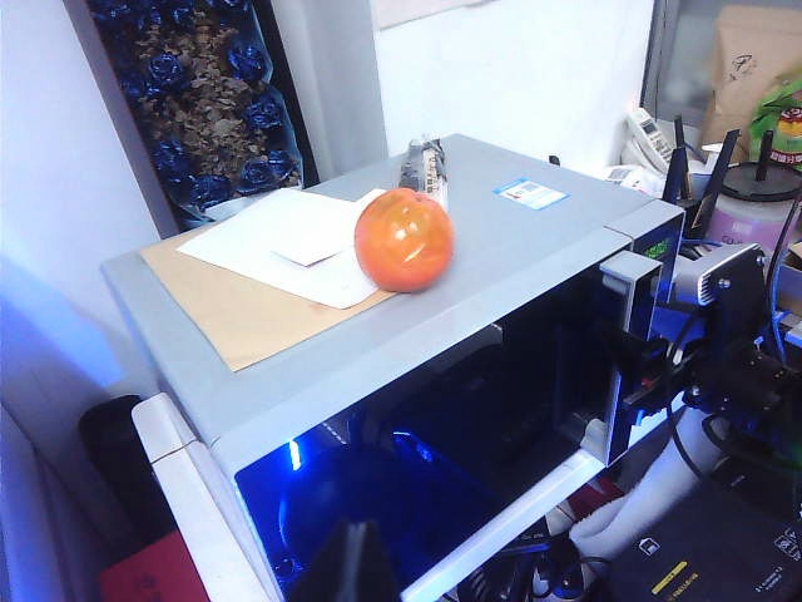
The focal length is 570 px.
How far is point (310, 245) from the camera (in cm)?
51.6
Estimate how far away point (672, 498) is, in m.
0.84
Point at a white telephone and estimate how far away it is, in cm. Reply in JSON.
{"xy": [647, 149], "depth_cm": 110.5}
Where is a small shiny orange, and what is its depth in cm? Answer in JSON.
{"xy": [405, 231], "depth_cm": 40.7}
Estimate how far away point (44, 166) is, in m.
0.76
